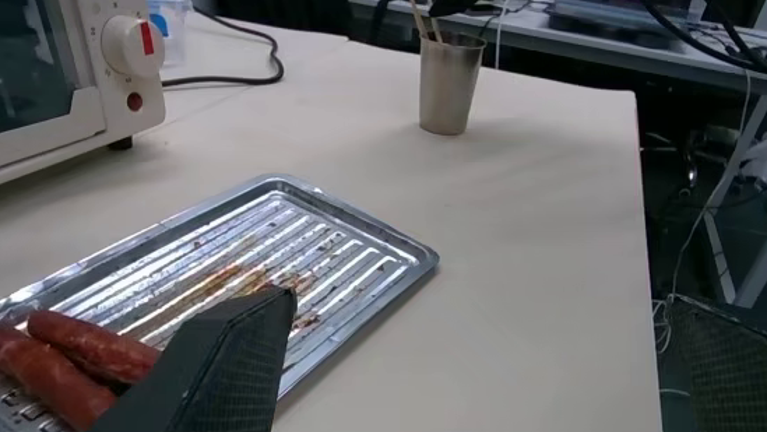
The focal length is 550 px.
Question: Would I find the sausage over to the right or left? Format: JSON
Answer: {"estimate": "left"}

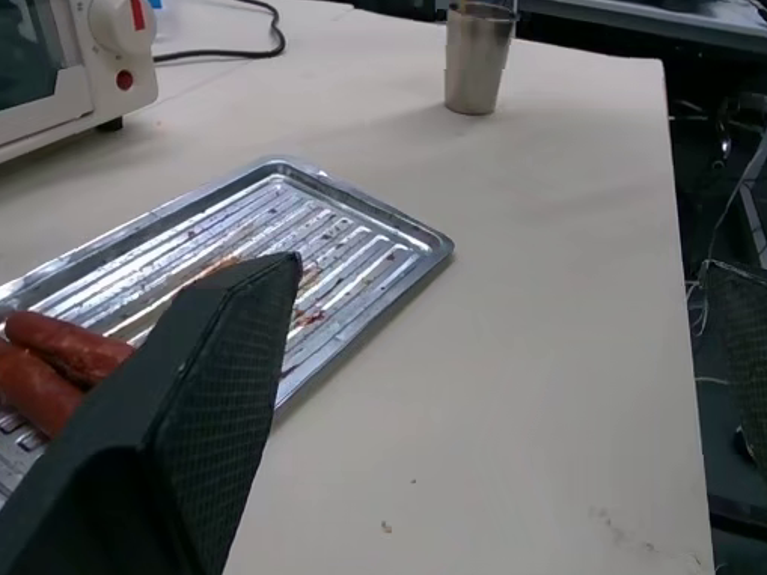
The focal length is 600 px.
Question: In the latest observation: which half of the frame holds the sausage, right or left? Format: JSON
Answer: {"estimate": "left"}

